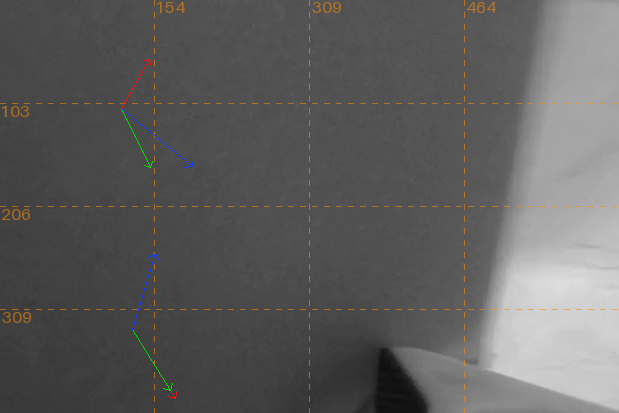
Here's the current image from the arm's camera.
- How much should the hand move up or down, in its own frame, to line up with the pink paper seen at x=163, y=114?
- up by 46 mm
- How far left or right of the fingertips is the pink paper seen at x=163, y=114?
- left by 14 mm
